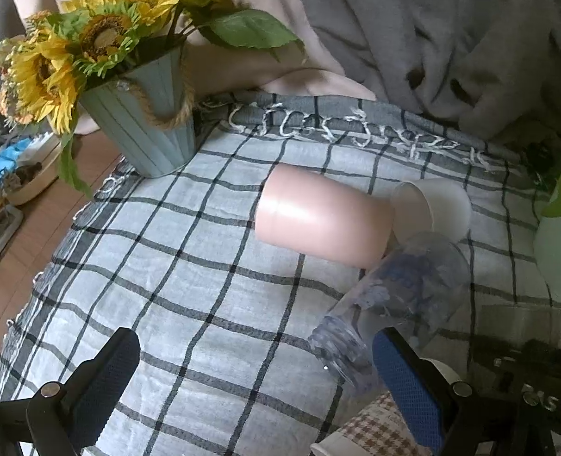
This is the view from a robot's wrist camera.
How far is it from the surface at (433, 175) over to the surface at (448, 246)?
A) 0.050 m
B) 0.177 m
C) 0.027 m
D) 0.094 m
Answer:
B
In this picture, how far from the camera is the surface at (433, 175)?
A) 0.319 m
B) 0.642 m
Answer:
A
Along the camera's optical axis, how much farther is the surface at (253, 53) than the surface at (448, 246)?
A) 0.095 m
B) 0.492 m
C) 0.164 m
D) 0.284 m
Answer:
C
